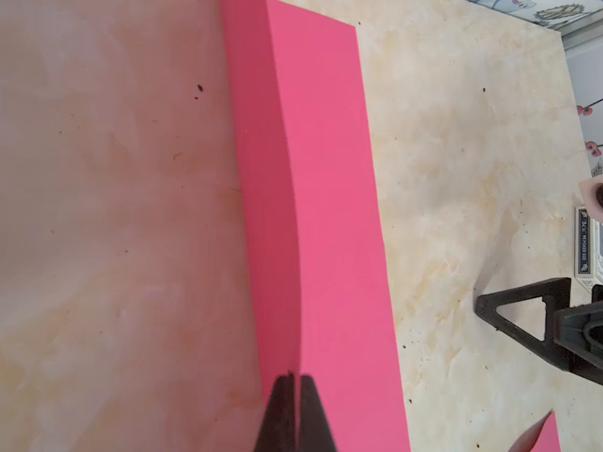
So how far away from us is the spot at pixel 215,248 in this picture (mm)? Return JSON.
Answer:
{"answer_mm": 171}
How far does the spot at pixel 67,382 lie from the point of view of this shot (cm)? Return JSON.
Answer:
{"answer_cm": 13.4}
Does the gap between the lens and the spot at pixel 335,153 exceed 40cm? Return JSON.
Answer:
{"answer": false}
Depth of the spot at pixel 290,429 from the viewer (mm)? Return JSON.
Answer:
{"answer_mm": 77}
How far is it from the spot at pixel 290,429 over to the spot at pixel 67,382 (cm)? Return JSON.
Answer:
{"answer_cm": 10.0}
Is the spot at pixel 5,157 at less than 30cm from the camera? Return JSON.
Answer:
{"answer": true}
